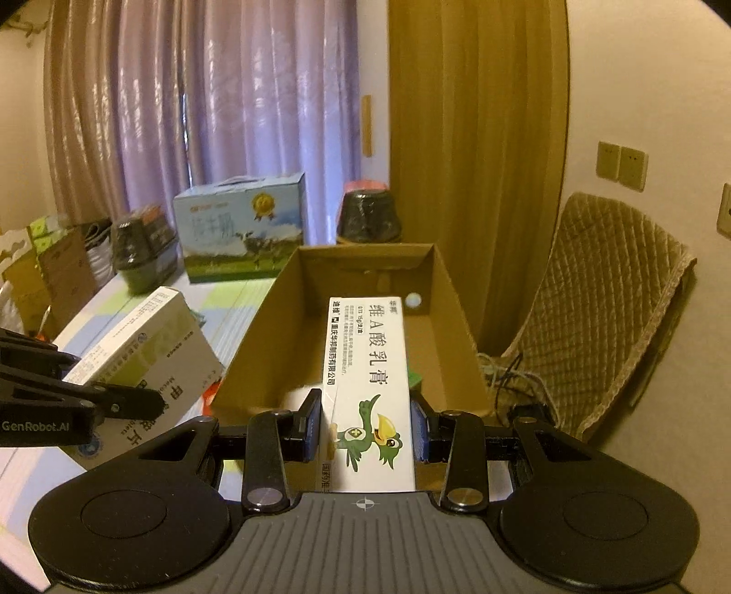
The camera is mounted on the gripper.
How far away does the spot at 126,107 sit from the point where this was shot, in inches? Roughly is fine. around 45 inches
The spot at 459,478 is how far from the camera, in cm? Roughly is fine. around 6 centimetres
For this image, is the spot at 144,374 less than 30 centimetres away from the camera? yep
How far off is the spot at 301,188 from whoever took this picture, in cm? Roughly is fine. around 63 centimetres
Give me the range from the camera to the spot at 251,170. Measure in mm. around 1473 millimetres
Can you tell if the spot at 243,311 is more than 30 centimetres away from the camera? yep
